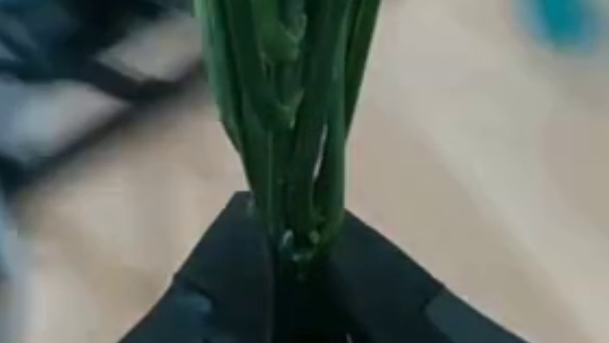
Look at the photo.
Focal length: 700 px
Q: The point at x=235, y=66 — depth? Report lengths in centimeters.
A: 8.3 cm
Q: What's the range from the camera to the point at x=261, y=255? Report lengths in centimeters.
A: 8.3 cm
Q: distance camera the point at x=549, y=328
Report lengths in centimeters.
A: 43.9 cm
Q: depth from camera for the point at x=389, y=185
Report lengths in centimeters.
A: 57.1 cm
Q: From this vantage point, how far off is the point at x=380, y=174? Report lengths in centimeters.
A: 58.3 cm
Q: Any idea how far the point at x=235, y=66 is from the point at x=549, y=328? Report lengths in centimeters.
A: 39.9 cm
